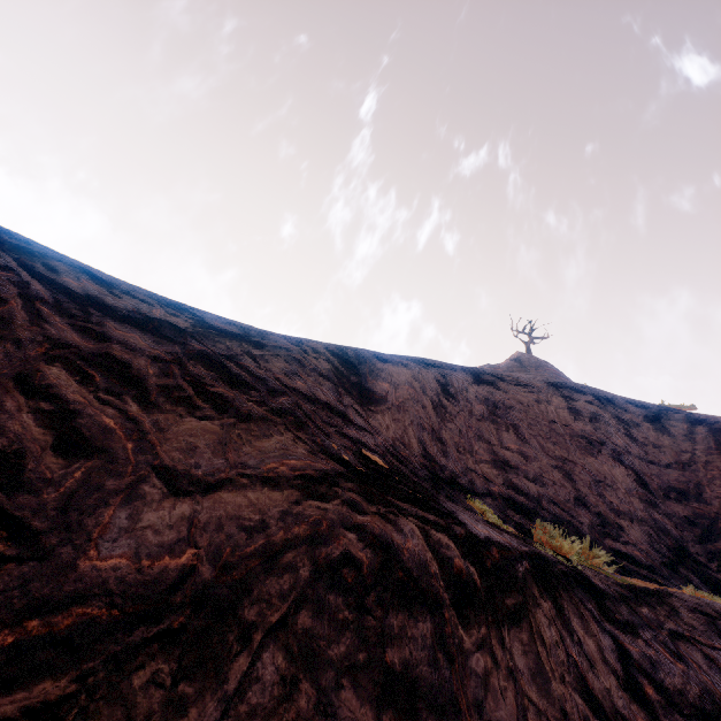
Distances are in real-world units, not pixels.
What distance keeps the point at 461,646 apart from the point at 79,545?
8.20ft

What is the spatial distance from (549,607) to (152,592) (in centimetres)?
331

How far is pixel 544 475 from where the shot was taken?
27.7 feet

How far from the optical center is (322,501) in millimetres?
2998

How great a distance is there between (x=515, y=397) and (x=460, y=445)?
11.4ft

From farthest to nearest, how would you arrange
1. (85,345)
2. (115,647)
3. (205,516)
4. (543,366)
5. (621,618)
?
1. (543,366)
2. (621,618)
3. (85,345)
4. (205,516)
5. (115,647)

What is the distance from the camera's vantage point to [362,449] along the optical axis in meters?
4.88

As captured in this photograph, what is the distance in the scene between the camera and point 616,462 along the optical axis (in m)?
9.57

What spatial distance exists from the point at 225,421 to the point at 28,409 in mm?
1449

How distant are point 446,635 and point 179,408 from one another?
278cm

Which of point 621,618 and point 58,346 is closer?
point 58,346

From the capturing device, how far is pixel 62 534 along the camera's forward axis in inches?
76.0

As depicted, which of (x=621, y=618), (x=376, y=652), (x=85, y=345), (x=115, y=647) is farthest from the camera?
(x=621, y=618)

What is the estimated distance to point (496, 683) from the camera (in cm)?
250

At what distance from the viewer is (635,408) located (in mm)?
12197

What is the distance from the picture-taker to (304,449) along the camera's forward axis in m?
3.76

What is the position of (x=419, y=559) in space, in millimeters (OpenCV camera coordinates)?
(454, 1549, 2842)

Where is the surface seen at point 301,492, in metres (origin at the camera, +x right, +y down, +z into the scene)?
(-0.49, 1.10, 3.03)

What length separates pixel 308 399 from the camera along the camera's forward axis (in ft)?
17.2

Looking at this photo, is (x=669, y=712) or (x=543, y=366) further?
(x=543, y=366)

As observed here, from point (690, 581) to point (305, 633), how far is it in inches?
342

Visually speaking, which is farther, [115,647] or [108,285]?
[108,285]

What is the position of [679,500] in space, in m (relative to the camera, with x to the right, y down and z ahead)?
(8.09, 3.58, 9.37)
